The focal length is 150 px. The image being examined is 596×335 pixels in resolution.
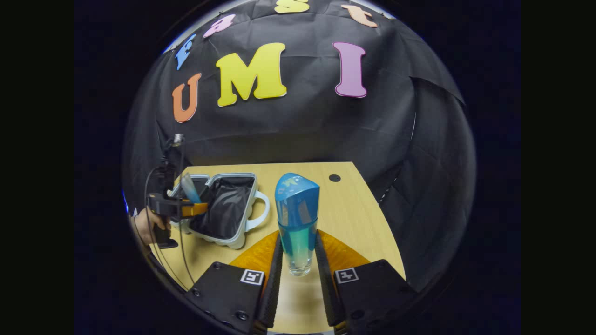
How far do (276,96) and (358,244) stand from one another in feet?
2.183

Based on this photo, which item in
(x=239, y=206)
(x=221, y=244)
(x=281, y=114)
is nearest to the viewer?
(x=221, y=244)

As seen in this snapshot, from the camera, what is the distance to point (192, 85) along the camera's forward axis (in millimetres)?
525

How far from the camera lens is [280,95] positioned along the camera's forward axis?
528mm

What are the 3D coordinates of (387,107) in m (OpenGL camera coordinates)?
(0.417, 0.336, -0.543)

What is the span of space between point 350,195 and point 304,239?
0.436 m

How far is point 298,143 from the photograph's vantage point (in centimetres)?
65.9

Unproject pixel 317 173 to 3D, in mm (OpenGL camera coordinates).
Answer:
(80, -19, -623)

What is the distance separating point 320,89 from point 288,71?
6.12 inches

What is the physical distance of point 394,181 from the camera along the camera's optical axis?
819mm

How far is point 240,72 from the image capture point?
1.572ft

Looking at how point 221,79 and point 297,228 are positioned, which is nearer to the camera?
point 297,228

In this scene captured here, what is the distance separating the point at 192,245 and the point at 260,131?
0.619 m

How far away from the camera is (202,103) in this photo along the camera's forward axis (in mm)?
583

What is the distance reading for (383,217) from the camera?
408mm

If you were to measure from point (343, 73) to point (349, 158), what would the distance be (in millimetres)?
460

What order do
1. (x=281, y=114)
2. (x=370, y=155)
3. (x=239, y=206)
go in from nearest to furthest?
(x=239, y=206)
(x=281, y=114)
(x=370, y=155)

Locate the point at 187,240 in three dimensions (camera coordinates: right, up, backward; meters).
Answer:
(-0.427, -0.307, -0.377)

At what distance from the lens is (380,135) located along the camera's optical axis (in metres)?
0.623

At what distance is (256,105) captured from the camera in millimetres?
565

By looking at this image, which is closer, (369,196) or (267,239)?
(267,239)

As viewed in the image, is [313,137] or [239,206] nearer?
[239,206]

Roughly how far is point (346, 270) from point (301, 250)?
6.5 centimetres
